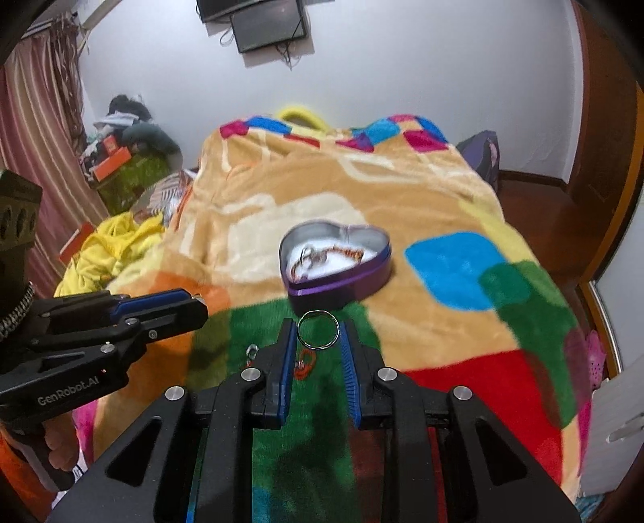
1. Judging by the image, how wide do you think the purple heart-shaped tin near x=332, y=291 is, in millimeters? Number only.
90
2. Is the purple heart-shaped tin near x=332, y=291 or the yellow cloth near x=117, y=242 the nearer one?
purple heart-shaped tin
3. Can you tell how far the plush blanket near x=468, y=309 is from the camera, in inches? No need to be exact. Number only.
6
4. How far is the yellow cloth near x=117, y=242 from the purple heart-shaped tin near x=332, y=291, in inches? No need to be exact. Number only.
26
